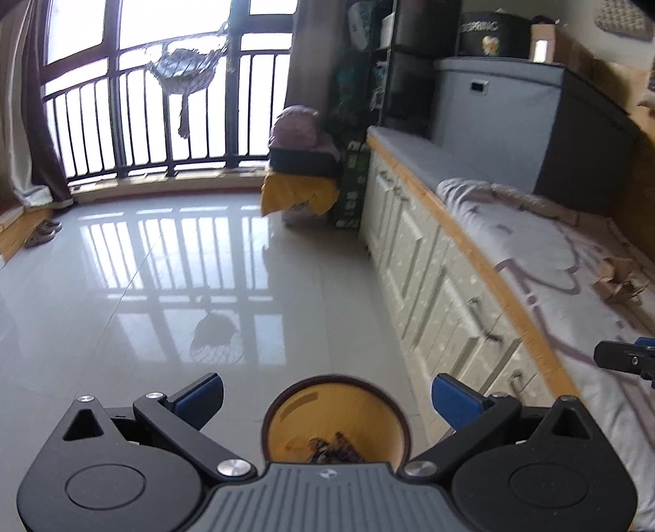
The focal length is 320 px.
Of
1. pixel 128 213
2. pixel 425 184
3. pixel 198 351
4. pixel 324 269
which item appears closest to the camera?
pixel 425 184

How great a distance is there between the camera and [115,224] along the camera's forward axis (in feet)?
5.09

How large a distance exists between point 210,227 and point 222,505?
5.322 feet

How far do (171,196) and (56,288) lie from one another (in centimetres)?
101.4

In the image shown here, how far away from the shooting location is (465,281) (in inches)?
22.22

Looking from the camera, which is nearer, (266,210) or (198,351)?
(198,351)

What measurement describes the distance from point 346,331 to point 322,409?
1.449 feet

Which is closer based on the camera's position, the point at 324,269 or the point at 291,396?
the point at 291,396

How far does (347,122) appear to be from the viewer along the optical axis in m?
1.60

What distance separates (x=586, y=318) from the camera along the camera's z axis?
29.7cm

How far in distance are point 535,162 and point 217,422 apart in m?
1.00

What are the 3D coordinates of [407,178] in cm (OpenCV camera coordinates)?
(21.3, -23.9, 81.6)

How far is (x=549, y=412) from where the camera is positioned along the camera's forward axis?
6.9 cm

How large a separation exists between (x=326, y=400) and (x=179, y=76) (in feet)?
4.24

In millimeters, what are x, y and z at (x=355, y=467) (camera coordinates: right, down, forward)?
(6, 42, 57)

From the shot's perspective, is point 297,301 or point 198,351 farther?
point 297,301

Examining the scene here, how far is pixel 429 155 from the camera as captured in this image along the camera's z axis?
89.0cm

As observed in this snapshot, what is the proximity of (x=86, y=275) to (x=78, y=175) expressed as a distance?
1.24 meters

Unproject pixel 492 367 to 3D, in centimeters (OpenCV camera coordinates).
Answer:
(27.5, 16.2, 45.4)

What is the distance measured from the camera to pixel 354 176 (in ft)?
4.72

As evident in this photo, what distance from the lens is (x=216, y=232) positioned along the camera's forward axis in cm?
149.4

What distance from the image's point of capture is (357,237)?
1558mm

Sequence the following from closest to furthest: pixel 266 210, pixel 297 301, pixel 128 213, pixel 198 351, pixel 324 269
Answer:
pixel 198 351, pixel 297 301, pixel 324 269, pixel 266 210, pixel 128 213
